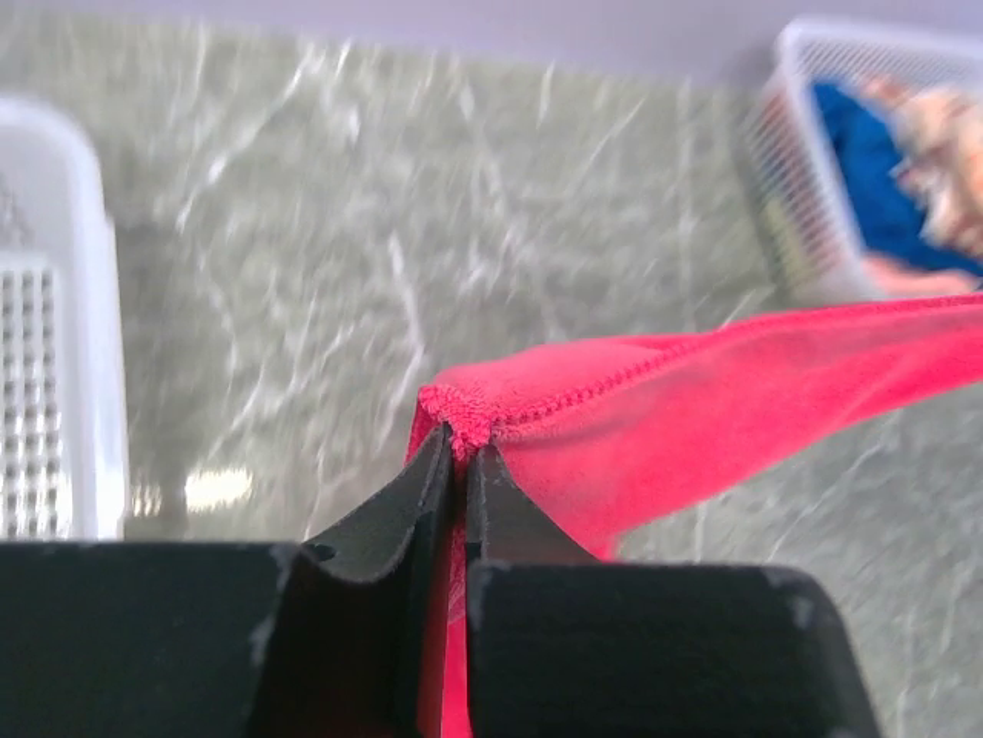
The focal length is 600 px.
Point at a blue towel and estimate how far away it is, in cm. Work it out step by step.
Location: (888, 216)
Edges: (815, 97), (935, 269)
Span in pixels = √((935 − 815)² + (269 − 97)²) = 210 px
Physical span ≈ 18.2 cm
Depth = focal length × physical span ÷ span in pixels = 600 × 18.2 ÷ 210 = 52.0 cm
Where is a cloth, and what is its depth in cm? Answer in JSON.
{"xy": [619, 431], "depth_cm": 18.3}
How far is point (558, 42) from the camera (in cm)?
52.1
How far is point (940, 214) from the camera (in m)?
0.510
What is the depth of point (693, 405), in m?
0.191
